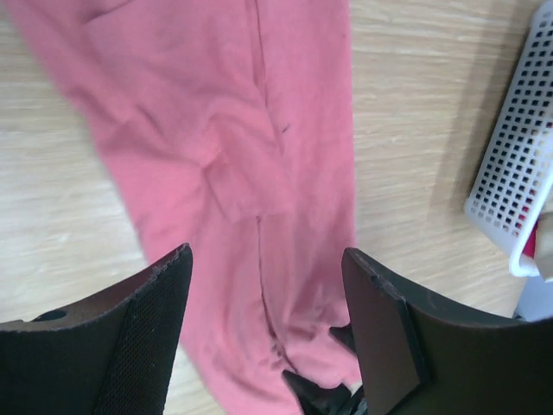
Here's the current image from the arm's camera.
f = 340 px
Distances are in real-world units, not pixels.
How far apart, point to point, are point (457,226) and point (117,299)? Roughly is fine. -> 51cm.
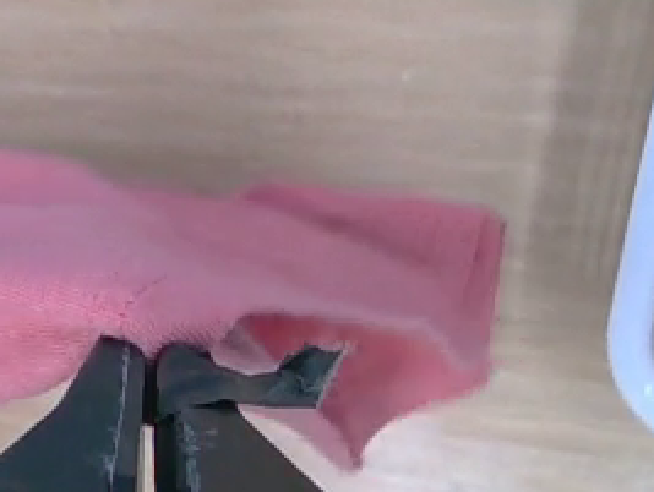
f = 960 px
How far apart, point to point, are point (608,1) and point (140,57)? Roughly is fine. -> 23cm.
